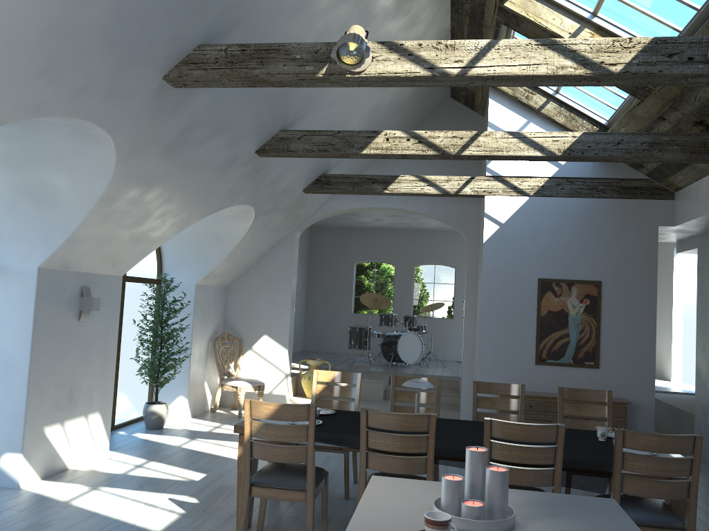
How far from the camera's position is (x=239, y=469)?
14.4 feet

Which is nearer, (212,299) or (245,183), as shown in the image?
(245,183)

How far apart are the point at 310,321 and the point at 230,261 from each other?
244 inches

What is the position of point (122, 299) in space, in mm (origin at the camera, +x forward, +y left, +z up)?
(7396, 2798, -413)

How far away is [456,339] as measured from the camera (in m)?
13.9

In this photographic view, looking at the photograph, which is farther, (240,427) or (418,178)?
(418,178)

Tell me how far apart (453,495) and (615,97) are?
228 inches

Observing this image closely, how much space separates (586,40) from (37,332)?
4710 millimetres

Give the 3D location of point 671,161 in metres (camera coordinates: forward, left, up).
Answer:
(5.59, -2.89, 0.95)

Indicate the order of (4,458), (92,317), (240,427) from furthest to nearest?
(92,317) → (4,458) → (240,427)

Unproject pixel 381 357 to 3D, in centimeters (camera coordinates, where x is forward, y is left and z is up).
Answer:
(1275, -55, -192)

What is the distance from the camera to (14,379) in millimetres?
5071

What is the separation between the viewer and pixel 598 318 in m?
7.33

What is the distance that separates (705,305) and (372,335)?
258 inches

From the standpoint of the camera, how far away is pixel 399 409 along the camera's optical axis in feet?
18.5

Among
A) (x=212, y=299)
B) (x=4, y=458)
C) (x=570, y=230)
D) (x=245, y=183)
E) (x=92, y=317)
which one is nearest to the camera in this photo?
(x=4, y=458)

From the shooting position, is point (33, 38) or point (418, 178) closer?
point (33, 38)

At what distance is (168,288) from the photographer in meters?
7.70

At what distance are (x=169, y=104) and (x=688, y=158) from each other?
4436 mm

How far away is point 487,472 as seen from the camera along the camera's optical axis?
88.1 inches

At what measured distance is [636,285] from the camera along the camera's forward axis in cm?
730

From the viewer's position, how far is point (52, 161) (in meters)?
4.68

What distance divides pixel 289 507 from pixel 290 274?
187 inches
